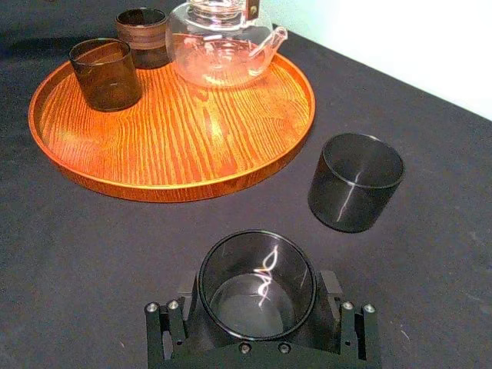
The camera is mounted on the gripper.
Figure out the length of the plain dark cup at 359,171. Report lengths in cm. Leave out the unit. 8.7
Looking at the plain dark cup at 359,171, how wide is it (cm)? Leave out the unit. 6.1
Give the depth of the plain dark cup at 359,171 relative to the camera. Report lengths in cm. Leave out the unit. 28.4
Find the distance between the plain dark cup at 359,171 and the round wooden tray at 190,142. Report lengths in cm. Leave out the unit. 17.4
